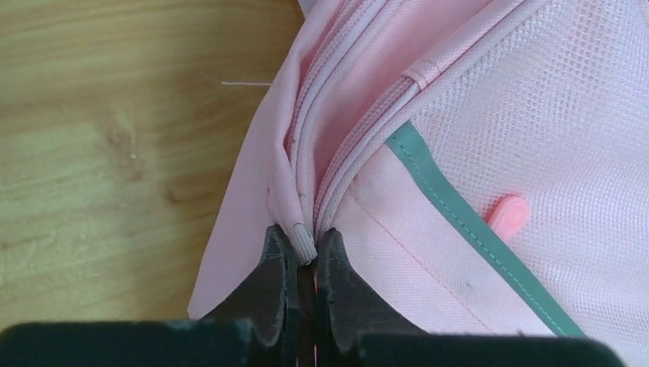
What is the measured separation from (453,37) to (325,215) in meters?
0.068

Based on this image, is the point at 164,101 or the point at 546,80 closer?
the point at 546,80

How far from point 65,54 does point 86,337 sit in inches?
8.05

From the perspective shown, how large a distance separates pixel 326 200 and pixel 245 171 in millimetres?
34

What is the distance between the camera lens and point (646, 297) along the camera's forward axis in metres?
0.207

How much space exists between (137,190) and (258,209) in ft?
0.320

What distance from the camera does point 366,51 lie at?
13.8 centimetres

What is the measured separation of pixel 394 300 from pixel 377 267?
0.054ft

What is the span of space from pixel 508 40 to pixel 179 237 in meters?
0.173

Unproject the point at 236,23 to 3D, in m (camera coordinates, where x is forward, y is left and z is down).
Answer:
(0.219, 0.045, -0.081)

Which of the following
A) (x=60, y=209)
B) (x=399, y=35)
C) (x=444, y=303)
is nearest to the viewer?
(x=399, y=35)

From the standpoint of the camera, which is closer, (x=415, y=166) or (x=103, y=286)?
(x=415, y=166)

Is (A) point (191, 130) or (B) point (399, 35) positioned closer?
(B) point (399, 35)

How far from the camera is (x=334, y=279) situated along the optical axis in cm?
9.8

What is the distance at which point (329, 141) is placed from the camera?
0.142m

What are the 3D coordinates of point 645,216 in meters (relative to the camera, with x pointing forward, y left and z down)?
(0.188, -0.137, 0.014)

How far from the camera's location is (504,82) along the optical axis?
145 mm

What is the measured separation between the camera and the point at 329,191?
0.138 metres

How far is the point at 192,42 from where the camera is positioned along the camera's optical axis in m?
0.213

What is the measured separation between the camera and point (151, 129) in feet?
0.694

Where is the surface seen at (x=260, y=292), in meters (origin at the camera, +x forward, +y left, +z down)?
(0.090, 0.013, 0.023)

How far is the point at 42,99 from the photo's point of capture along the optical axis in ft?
0.638

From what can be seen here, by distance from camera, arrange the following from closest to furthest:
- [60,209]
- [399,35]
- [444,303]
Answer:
[399,35], [444,303], [60,209]
